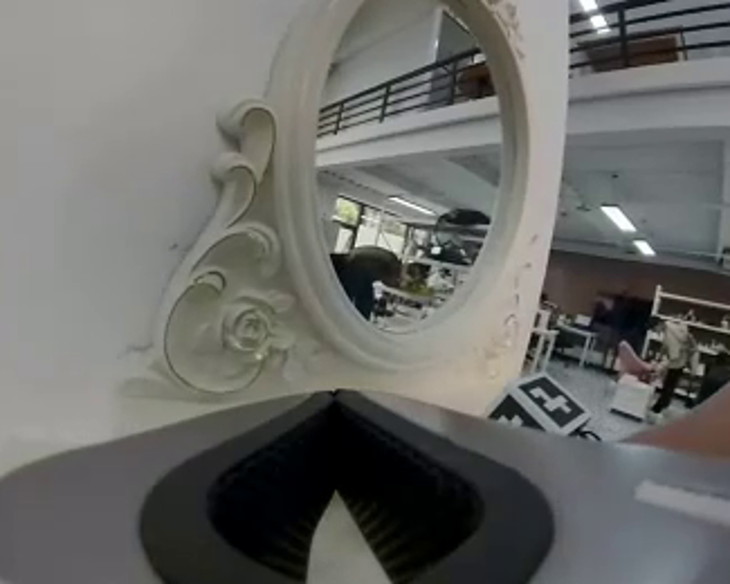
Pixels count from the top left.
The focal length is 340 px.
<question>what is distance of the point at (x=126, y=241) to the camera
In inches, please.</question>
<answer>The estimated depth of the point at (x=126, y=241) from the camera is 11.5in.</answer>
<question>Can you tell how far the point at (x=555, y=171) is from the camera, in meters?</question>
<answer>Along the camera's viewing axis, the point at (x=555, y=171) is 0.734m out.</answer>
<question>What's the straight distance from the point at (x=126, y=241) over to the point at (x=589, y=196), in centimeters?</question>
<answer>The real-world distance between the point at (x=126, y=241) and the point at (x=589, y=196) is approximately 488.2cm.</answer>
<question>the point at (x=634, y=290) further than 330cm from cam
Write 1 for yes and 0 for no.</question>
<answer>1</answer>
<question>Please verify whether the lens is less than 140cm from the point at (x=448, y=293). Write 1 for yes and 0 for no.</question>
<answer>1</answer>
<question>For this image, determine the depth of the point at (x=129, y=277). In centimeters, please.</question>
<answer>From the lens, the point at (x=129, y=277) is about 30.1cm away.</answer>
